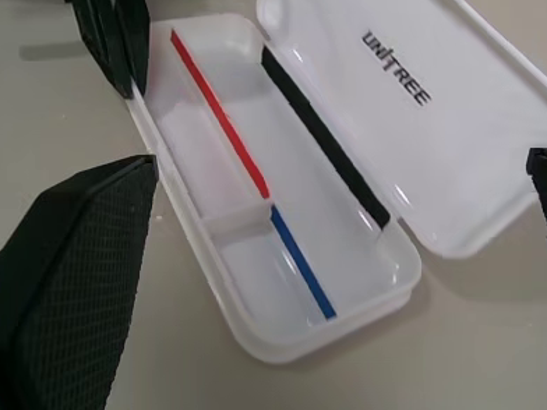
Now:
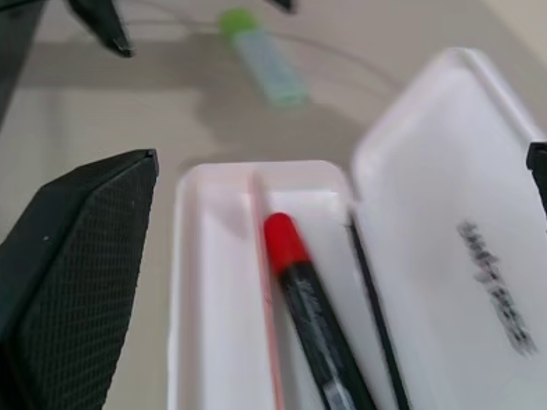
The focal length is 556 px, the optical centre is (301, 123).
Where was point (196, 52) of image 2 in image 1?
out of view
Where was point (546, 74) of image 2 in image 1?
out of view
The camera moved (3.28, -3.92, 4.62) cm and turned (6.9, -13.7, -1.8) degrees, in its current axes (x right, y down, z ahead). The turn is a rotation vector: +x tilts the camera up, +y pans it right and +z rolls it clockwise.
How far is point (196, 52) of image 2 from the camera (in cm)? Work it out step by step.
Same point in image 1: out of view, so can't triangulate
Depth ~ 39.8 cm
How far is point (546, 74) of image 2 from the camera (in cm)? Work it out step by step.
Same point in image 1: out of view, so can't triangulate
Depth ~ 44.4 cm
